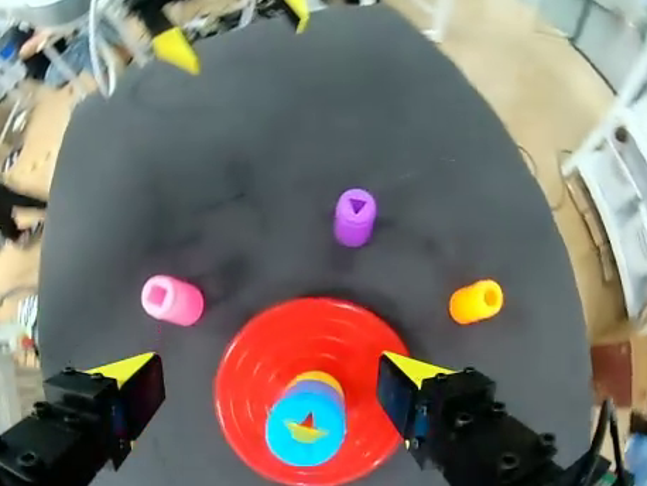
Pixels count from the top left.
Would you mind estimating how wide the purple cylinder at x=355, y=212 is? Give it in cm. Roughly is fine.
3 cm

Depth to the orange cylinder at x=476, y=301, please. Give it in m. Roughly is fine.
0.20 m

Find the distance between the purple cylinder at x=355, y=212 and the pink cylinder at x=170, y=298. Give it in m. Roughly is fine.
0.17 m

